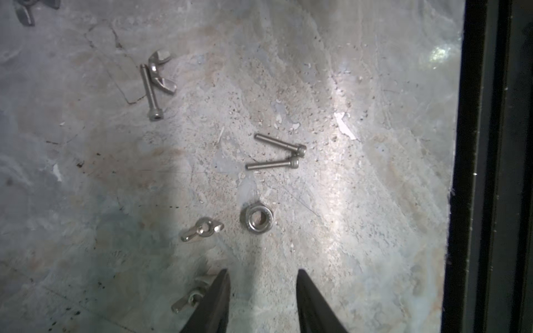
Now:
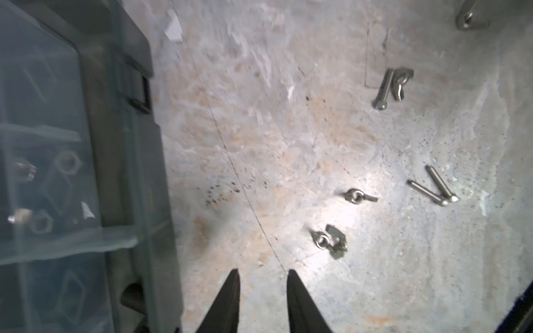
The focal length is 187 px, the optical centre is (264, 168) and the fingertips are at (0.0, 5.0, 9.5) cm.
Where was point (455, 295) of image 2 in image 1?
[380, 243]
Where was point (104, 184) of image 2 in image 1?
out of view
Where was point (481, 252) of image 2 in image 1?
[377, 179]
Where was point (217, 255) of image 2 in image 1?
out of view
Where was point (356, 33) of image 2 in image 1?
[80, 56]
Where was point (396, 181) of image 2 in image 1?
[235, 177]
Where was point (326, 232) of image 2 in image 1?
[198, 284]
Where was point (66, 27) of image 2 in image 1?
out of view
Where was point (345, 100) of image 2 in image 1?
[120, 135]
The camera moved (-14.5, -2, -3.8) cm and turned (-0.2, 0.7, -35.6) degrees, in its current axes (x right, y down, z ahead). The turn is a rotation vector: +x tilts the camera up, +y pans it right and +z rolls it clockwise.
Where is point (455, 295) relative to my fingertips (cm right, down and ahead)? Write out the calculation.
Match in image 1: (380, 243)
Lens distortion: small
Without the rotation = (380, 243) rotated by (0.2, -0.7, 35.6) degrees = (312, 294)
Disparity in x = 312 - 455 = -143 px
Pixels from centre = 312 - 264 = 48 px
Depth = (focal length · move right - pixels from centre · move ahead) / disparity = (187 · (-14.5) - 48 · (-3.8)) / (-143) = (-2711.5 - (-182.4)) / (-143) = -2529.1 / (-143) = 17.7 cm
Right of the camera ≈ 18.3 cm
Down from the camera ≈ 11.3 cm
From the fingertips = (right, down, depth) - fingertips = (18.3, 11.3, 17.7) - (0.0, 5.0, 9.5) = (18.3, 6.3, 8.2) cm
Between the fingers? no
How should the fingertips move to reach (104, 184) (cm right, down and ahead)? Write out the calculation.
Match in image 1: out of view, so can't triangulate
Depth ≈ 16.0 cm
Right of the camera = (x - centre x) · depth / focal length = (104 - 264) · 16.0 / 187 = -13.7 cm
Down from the camera = (y - centre y) · depth / focal length = (184 - 168) · 16.0 / 187 = 1.4 cm
From the fingertips = (right, down, depth) - fingertips = (-13.7, 1.4, 16.0) - (0.0, 5.0, 9.5) = (-13.7, -3.6, 6.5) cm
Between the fingers? no
